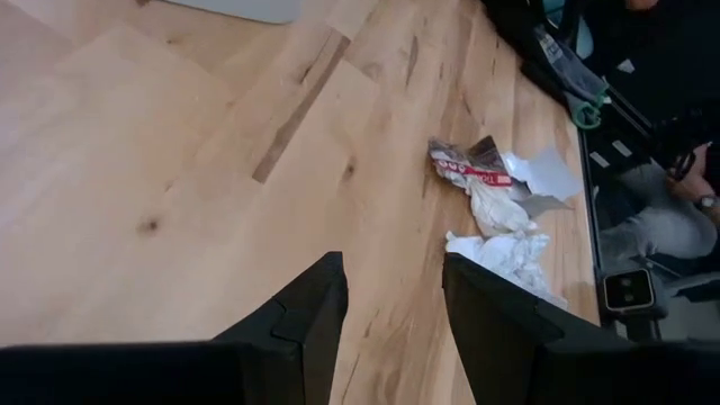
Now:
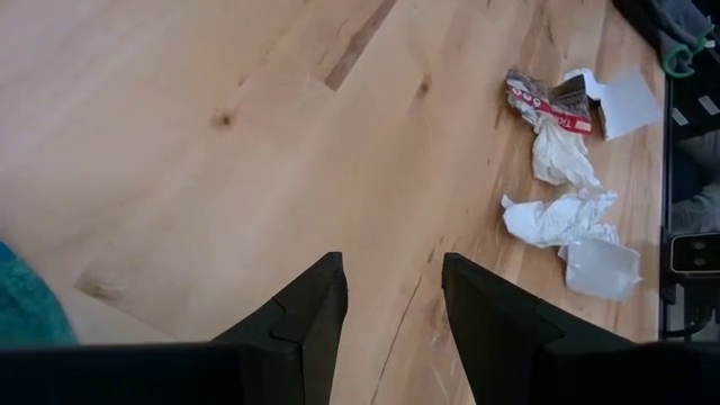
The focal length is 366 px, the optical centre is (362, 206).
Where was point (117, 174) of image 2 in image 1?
[35, 294]
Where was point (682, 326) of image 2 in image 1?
hidden
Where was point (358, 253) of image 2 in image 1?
hidden
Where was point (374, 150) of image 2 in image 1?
[304, 234]
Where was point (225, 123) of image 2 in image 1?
[152, 227]
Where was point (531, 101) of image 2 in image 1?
[457, 169]
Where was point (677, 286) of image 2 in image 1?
[617, 323]
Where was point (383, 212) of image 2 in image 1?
hidden
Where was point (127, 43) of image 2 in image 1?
[52, 164]
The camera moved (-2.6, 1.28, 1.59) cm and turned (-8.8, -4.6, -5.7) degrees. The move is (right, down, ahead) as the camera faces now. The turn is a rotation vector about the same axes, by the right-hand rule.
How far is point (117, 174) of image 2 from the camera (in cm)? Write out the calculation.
Same point in image 1: (35, 294)
Lens distortion: small
Without the rotation = (35, 294) rotated by (8.8, 4.6, 5.7) degrees = (86, 204)
Parallax in x = 86 - 117 = -31 px
Pixels from centre = 86 - 362 = -276 px
Depth = (focal length * move right - pixels from centre * move ahead) / parallax = (366 * (-2.6) - (-276) * 1.59) / (-31) = (-951.6 - (-438.84)) / (-31) = -512.76 / (-31) = 16.5 cm
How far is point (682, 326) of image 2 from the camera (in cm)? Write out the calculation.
Same point in image 1: hidden, so can't triangulate
Estimated depth ≈ 33.7 cm
